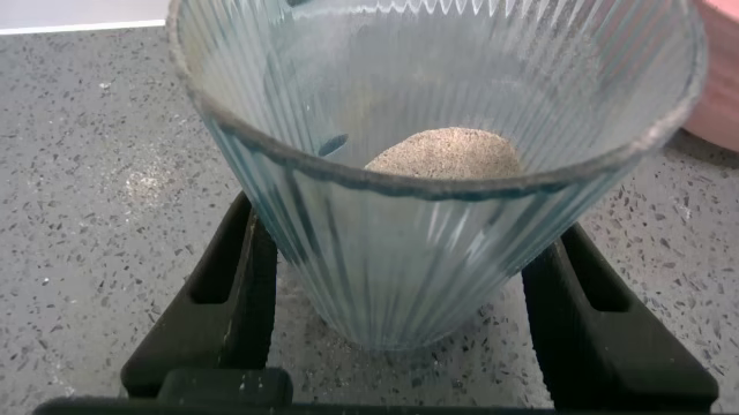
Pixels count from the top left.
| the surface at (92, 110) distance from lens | 222 mm |
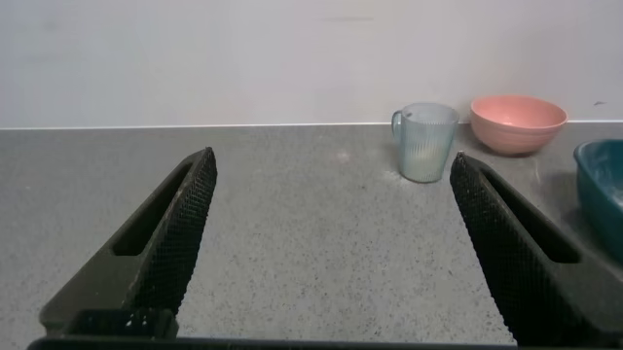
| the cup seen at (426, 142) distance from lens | 467 mm |
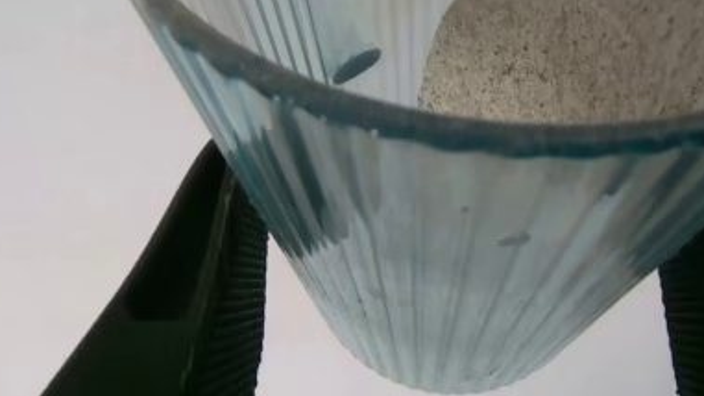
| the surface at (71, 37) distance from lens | 350 mm |
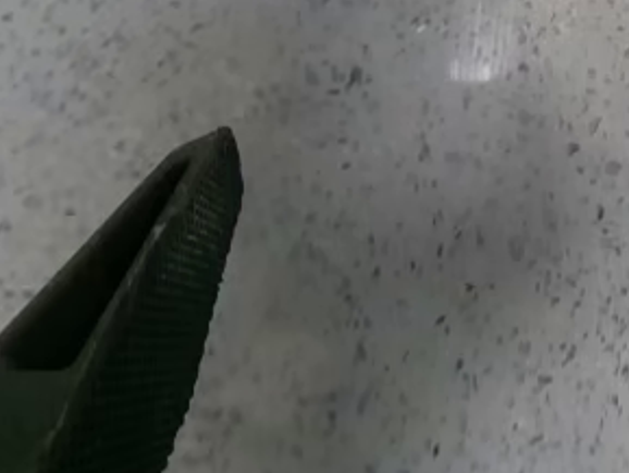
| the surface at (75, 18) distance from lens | 253 mm |
